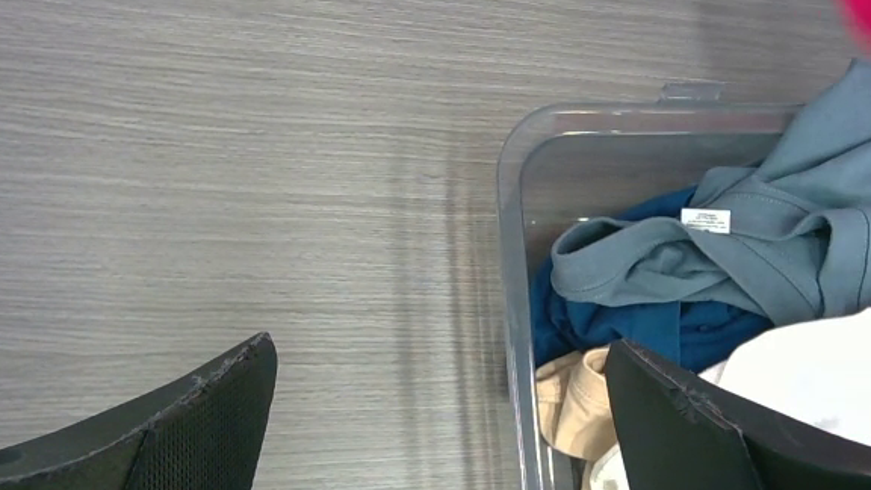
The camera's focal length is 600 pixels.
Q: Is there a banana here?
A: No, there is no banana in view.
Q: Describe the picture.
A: Two dark gripper fingers are above a grey wood-grain surface, with a clear plastic bin on the right holding crumpled blue, beige and white fabric items.
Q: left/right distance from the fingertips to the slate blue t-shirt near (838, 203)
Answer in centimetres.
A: 20.7 to the right
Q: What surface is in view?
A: A grey wood-grain surface
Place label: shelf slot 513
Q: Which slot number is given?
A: Slot 513
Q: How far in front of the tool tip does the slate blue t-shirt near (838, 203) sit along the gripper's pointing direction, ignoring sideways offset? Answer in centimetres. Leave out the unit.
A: 14.9
